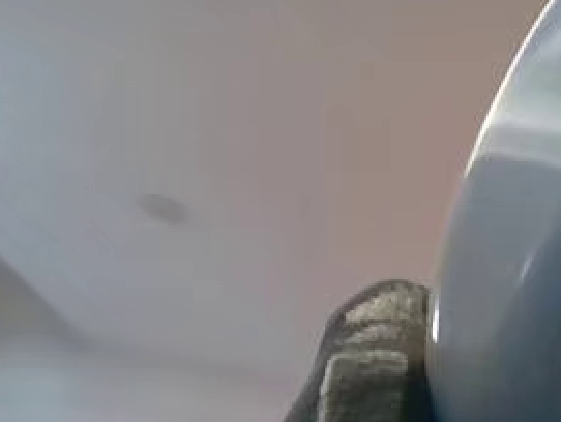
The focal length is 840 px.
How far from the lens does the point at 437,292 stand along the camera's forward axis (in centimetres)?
6.7

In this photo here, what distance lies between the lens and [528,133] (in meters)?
0.07

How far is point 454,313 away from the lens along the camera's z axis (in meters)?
0.07

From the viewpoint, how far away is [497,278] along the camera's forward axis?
0.06m

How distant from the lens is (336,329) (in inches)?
3.08

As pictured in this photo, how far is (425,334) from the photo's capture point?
6.8 cm

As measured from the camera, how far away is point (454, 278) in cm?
6.7

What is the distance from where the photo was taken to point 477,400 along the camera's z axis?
6.2 cm
